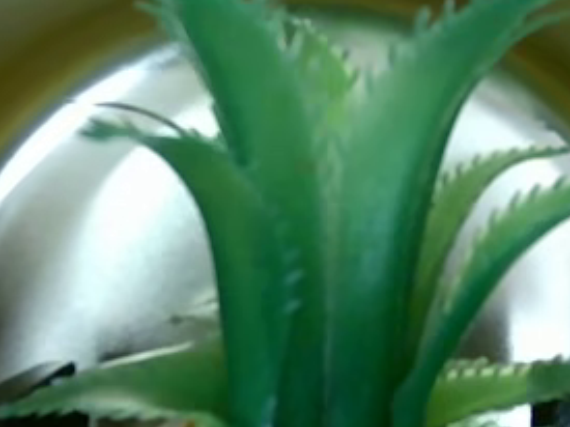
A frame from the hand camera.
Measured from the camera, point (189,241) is 14 centimetres away.
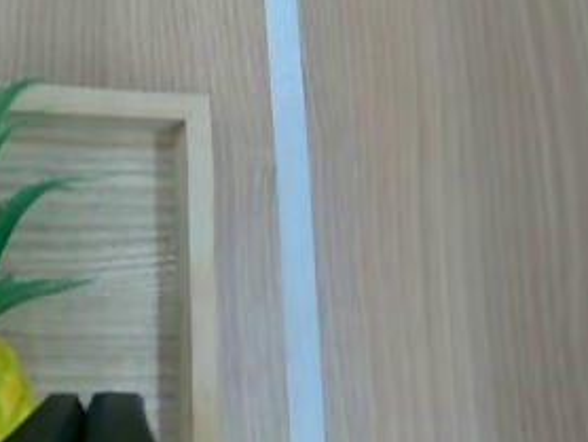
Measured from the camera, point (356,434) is 27 centimetres away.
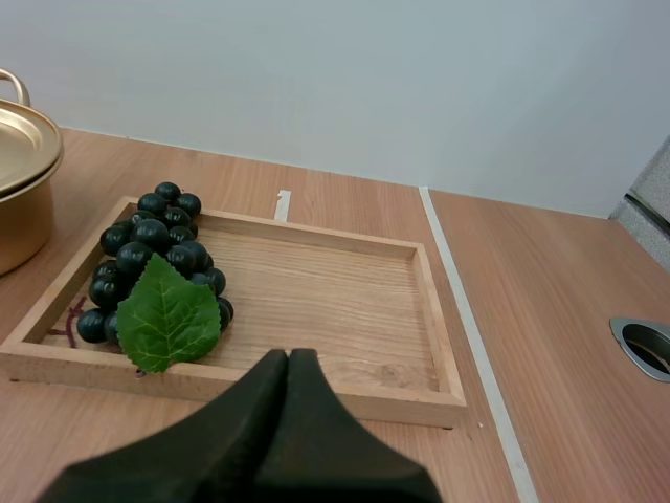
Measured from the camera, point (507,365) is 30 centimetres away.
